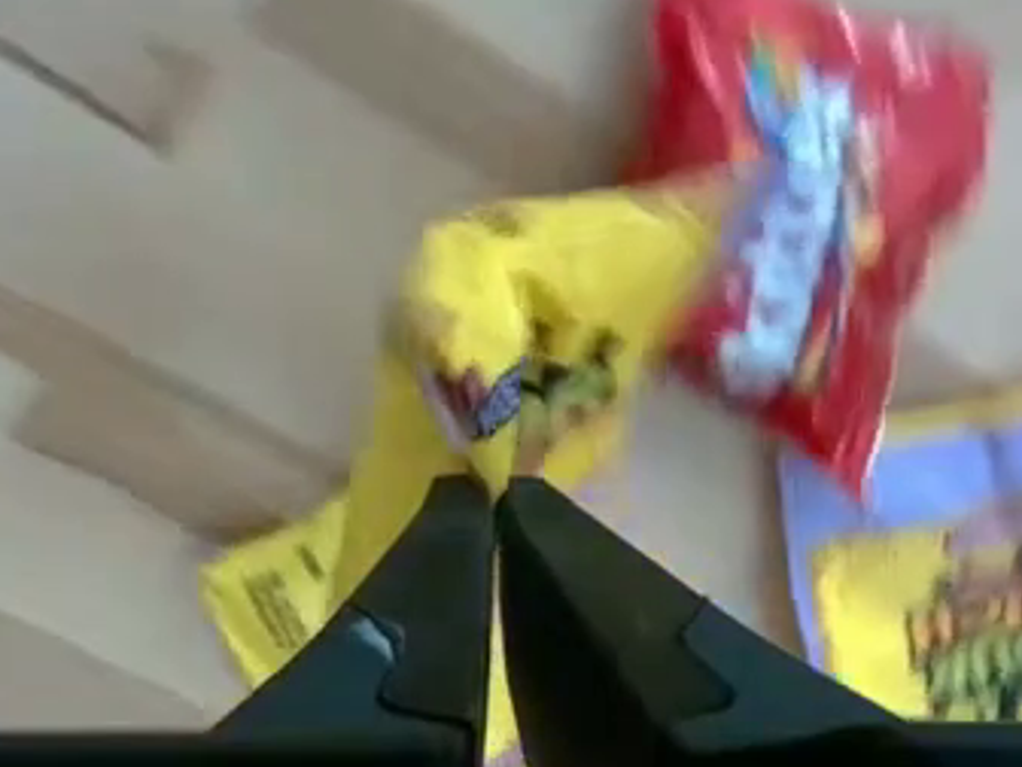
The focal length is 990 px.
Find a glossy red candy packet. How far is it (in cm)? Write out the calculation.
Pixel: (825, 95)
Edges: (699, 384), (842, 8)
Size in pixels = √((842 - 699)² + (384 - 8)²) = 402 px
Real size ≈ 6.7 cm
Depth = focal length · real size / size in pixels = 990 · 6.7 / 402 = 16.5 cm
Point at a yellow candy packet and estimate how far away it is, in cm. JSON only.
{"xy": [549, 281], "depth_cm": 11.1}
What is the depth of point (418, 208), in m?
0.17
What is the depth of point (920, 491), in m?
0.18
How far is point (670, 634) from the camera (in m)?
0.07
